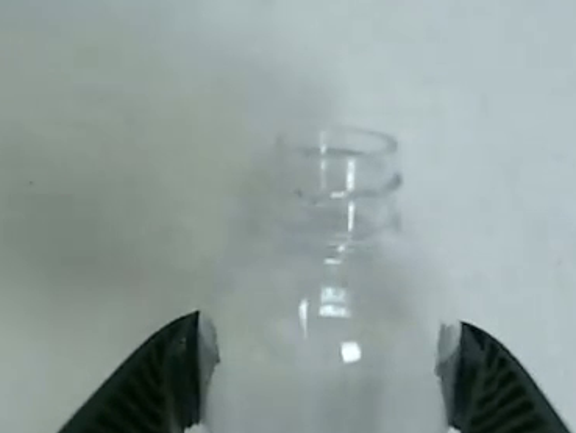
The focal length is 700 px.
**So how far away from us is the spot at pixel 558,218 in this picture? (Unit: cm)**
14.8

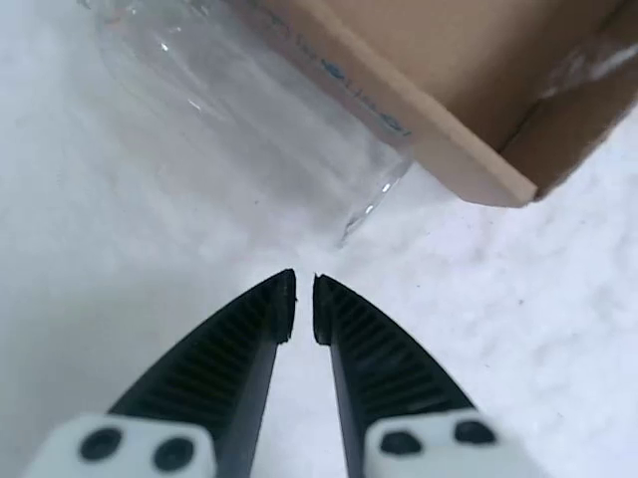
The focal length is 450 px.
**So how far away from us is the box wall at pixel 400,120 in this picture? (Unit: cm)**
13.3

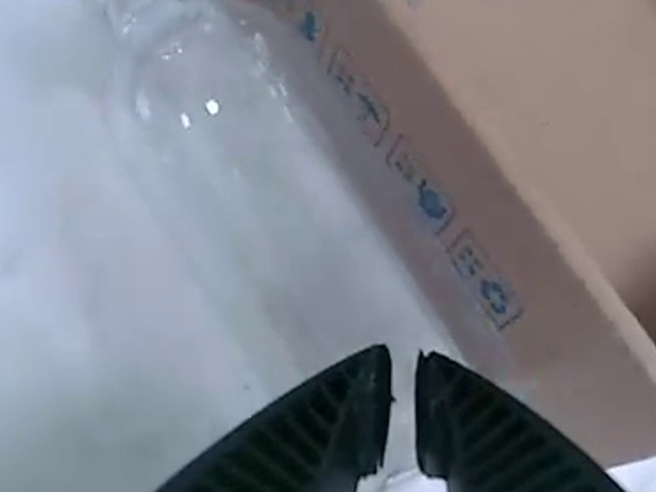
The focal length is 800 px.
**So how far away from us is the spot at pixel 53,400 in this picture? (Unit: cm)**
19.0

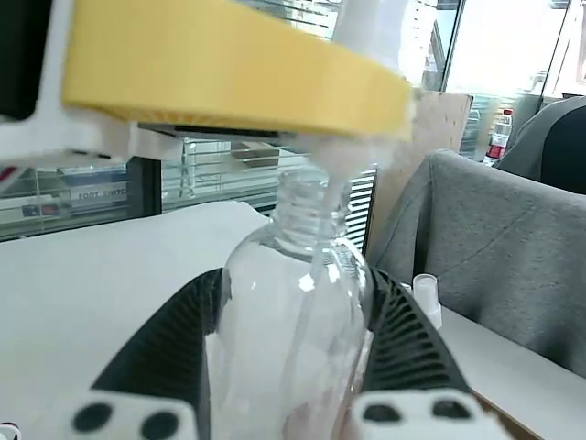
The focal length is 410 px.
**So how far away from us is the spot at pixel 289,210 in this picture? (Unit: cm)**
11.1

